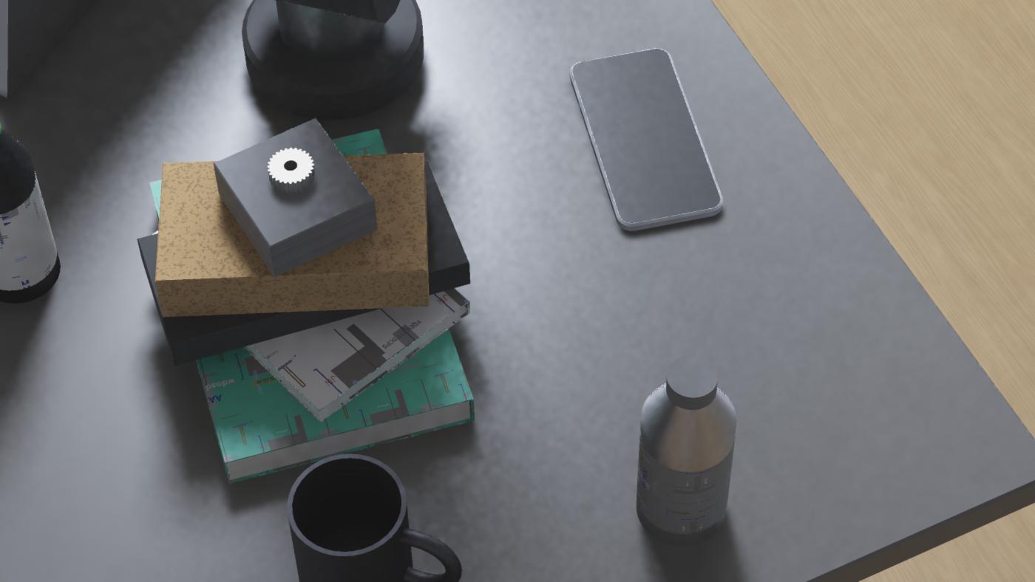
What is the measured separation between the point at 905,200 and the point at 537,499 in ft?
4.546

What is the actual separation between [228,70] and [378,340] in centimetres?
30.0

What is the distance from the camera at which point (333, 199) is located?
1.458m

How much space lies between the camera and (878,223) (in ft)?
9.022

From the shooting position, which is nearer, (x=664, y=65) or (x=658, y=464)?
(x=658, y=464)

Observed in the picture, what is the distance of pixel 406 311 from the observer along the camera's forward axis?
1.523m

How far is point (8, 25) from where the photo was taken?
160.5cm

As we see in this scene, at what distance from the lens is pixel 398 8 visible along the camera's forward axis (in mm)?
1691

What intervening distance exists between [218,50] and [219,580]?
447 mm

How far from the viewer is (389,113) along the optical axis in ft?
5.502

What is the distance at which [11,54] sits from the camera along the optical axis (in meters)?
1.639

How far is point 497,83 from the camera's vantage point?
169.3 centimetres

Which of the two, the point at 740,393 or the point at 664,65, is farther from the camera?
the point at 664,65

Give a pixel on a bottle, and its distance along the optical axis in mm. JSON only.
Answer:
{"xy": [685, 455], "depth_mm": 1377}

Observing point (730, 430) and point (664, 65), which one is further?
point (664, 65)

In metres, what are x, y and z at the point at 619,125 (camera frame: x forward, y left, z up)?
(1.657, -0.073, 0.118)

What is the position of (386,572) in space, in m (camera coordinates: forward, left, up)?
(1.395, 0.079, -0.169)

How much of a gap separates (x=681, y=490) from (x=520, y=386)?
170 millimetres
